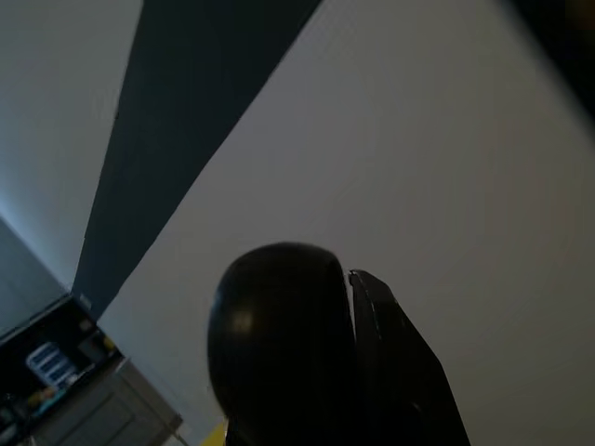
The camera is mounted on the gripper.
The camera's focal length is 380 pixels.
depth gap the surface at column 438, row 271 vs the surface at column 521, row 185 ... 8 cm
depth to the surface at column 498, row 256 ... 36 cm
viewer distance to the surface at column 505, row 195 ... 33 cm
camera-to-surface at column 257, row 129 distance ... 44 cm
